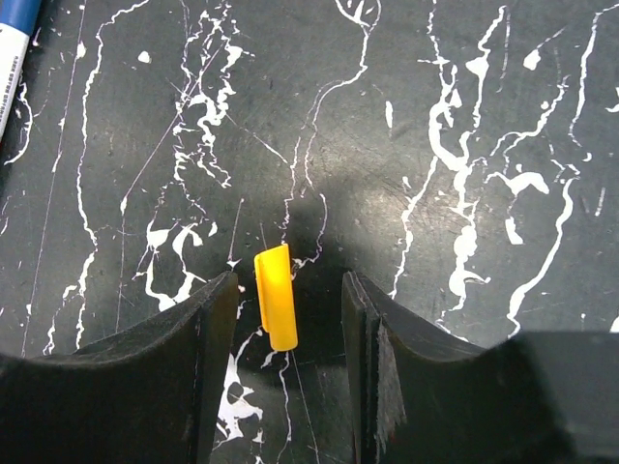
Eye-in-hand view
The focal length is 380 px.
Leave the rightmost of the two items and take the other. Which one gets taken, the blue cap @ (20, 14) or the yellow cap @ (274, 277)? The blue cap.
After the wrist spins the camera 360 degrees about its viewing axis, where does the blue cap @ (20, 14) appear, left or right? Left.
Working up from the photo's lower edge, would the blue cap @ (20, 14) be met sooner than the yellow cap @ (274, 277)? No.
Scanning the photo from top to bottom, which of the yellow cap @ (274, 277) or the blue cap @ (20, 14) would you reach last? The yellow cap.
